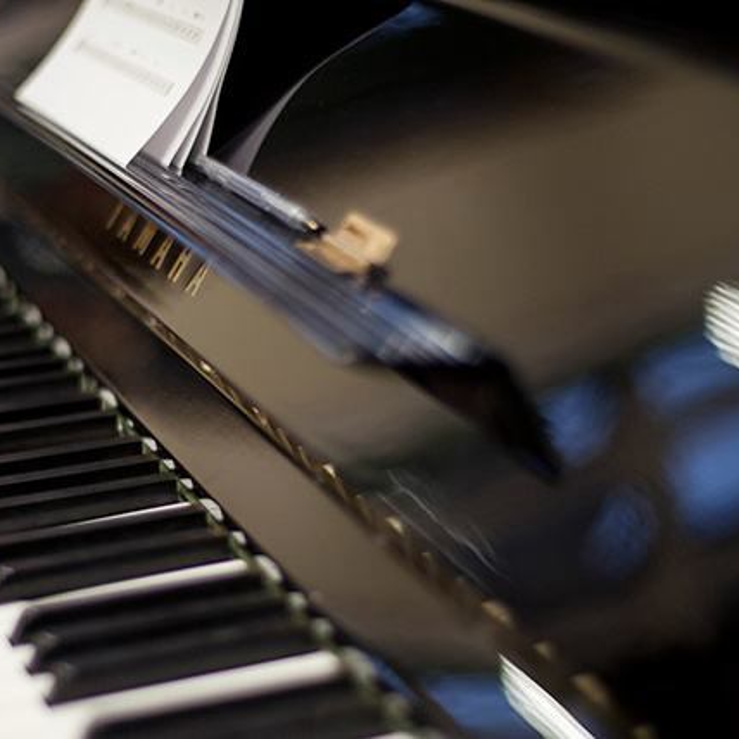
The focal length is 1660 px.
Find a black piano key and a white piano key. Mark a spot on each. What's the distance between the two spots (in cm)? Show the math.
Black piano key: at (178, 655), depth ≈ 53.9 cm
White piano key: at (216, 686), depth ≈ 53.1 cm
Gap in the image plane ≈ 1.5 cm
Depth gap = 53.9 − 53.1 = 0.8 cm
Distance = √(gap in the image plane² + depth gap²) = √(1.5² + 0.8²) = 1.7 cm
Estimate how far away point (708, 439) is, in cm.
48.5
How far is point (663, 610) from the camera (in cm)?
48.2
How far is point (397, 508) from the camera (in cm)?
55.0
